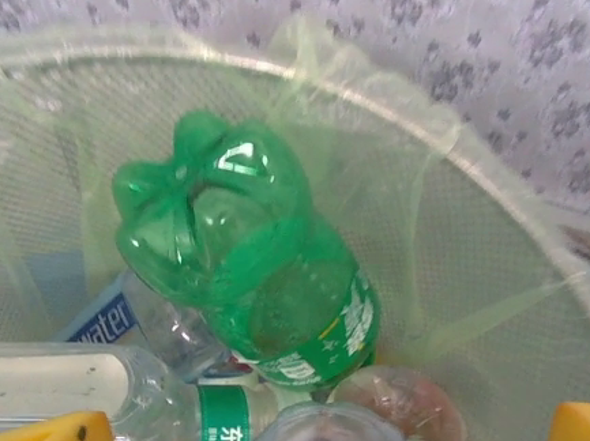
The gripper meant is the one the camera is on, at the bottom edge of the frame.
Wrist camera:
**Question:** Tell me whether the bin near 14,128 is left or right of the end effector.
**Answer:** left

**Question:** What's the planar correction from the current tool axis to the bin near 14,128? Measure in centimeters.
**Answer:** 9.8 centimeters left, 3.1 centimeters up

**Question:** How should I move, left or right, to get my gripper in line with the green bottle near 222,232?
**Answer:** left

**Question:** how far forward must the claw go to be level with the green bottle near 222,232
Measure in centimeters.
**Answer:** 7.1 centimeters

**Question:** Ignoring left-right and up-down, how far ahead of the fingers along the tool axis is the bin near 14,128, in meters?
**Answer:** 0.094 meters

